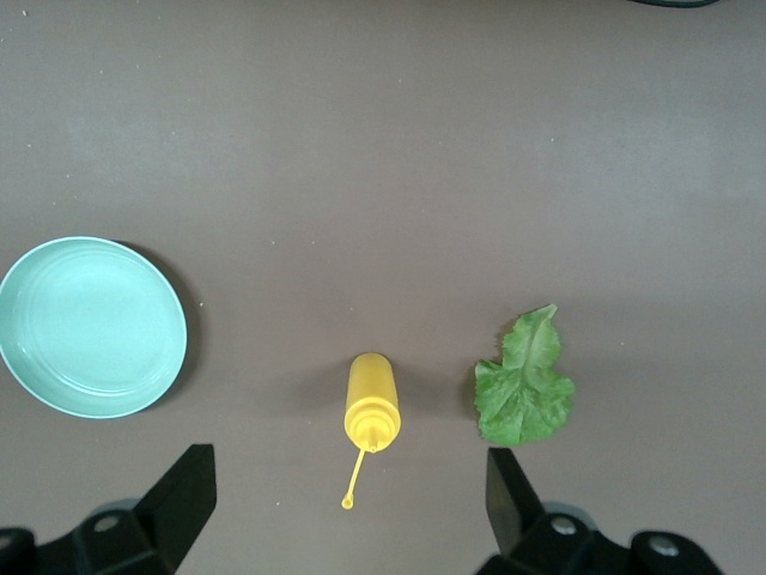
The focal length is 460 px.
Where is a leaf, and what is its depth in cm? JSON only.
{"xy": [522, 395], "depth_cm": 53.0}
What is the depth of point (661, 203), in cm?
50.8
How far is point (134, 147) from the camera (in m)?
0.478
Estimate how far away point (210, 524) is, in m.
0.556
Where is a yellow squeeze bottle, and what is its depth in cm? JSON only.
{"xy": [374, 419], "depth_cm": 38.1}
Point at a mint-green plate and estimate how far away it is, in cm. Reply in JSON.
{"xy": [93, 324], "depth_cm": 50.4}
